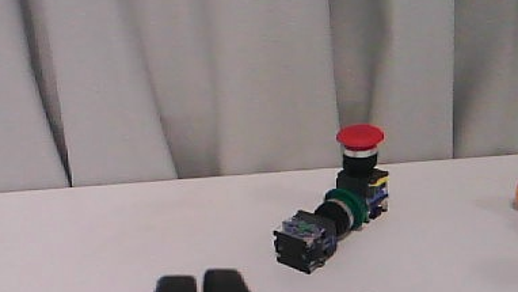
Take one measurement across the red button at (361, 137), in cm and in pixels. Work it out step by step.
Physical size ≈ 3.9 cm
Edge pixels: (336, 137), (384, 137)
Size in pixels = 384 - 336 = 48 px
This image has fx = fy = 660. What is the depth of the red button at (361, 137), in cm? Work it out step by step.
Depth = focal length * physical size / size in pixels = 660 * 3.9 / 48 = 53.6 cm
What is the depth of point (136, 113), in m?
0.668
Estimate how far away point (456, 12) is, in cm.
62.5
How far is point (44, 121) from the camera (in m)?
0.683
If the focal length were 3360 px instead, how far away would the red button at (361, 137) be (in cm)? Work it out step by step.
Depth = focal length * physical size / size in pixels = 3360 * 3.9 / 48 = 273.0 cm
